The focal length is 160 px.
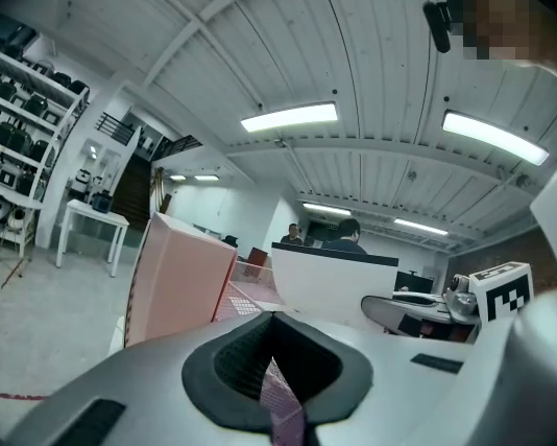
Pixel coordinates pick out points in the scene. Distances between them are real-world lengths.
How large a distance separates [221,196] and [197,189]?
128.0 centimetres

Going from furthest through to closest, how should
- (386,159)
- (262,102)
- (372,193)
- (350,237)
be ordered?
(372,193) > (386,159) > (262,102) > (350,237)

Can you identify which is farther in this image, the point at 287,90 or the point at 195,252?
the point at 287,90

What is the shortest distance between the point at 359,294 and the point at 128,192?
6.249 m

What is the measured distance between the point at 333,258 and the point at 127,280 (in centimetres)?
264.1

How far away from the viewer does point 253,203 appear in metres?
3.983

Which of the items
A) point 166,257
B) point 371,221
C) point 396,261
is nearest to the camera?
point 166,257

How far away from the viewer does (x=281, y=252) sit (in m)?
0.263

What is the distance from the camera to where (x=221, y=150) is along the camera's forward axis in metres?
3.095

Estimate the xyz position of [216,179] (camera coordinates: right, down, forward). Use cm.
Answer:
(-178.5, -129.1, 432.1)

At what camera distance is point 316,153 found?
8.521ft

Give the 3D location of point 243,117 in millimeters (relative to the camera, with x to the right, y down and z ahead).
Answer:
(-540, -1695, 2251)

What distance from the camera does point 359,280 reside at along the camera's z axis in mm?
183

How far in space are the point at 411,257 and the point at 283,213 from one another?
4.075 metres

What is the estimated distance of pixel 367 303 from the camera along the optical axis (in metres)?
0.163

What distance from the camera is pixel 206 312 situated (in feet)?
0.380

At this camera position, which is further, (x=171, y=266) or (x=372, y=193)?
(x=372, y=193)

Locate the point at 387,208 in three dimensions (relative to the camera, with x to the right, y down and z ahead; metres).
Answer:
(2.518, -0.366, 3.270)

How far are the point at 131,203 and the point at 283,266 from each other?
19.595ft

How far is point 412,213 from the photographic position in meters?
2.991

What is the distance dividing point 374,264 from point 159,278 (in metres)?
0.223

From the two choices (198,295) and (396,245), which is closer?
(198,295)

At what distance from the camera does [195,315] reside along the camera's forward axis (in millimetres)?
110
